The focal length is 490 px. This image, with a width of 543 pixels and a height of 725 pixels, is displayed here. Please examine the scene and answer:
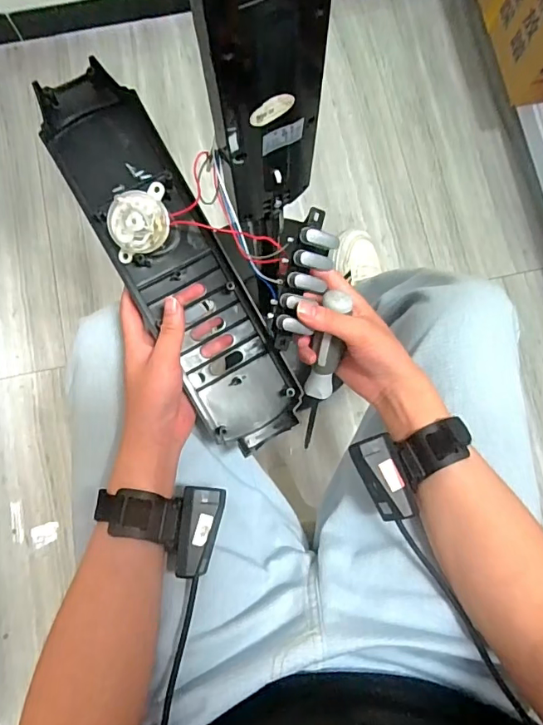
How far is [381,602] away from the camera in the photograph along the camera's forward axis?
41.3 cm

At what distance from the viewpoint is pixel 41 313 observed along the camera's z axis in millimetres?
1058

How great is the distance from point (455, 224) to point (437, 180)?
0.115m

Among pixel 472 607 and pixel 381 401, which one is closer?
pixel 472 607

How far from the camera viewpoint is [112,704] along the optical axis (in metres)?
0.323

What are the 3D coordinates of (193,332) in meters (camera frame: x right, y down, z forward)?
(-0.072, -0.027, 0.454)

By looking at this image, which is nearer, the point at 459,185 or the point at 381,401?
the point at 381,401

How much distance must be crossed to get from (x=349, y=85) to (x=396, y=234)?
0.408 m

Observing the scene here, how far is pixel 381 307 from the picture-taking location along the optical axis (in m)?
0.629

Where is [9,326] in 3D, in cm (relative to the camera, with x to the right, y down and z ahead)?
(-55.8, -7.7, 105.0)

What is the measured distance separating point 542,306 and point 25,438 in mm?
1115

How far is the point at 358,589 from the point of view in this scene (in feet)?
1.389

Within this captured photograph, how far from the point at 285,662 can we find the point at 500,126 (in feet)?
4.067

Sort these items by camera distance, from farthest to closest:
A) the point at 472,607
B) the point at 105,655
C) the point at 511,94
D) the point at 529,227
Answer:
1. the point at 529,227
2. the point at 511,94
3. the point at 472,607
4. the point at 105,655

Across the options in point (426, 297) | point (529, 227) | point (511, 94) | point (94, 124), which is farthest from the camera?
point (529, 227)

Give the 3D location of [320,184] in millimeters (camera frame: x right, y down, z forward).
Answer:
(111, -405, 1126)

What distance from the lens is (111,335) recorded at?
461 mm

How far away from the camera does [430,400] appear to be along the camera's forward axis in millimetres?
423

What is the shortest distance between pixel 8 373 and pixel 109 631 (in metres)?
0.834

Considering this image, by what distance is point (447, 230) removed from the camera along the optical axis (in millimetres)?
1114

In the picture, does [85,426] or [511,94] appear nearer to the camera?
[85,426]

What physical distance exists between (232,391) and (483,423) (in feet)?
0.756

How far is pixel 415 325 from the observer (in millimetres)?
493
